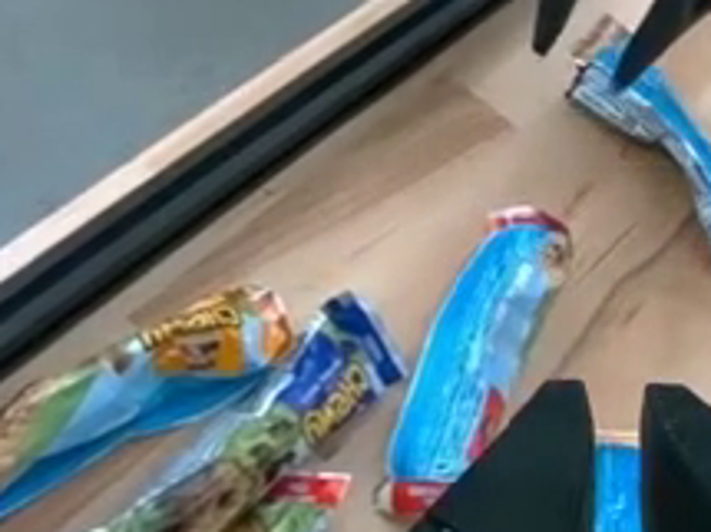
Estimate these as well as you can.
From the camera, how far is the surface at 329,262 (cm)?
40.8
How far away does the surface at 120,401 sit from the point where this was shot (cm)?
35.0
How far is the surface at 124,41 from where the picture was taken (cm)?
155.5
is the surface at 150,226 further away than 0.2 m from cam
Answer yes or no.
Yes.
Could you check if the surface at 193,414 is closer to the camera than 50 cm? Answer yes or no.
Yes.
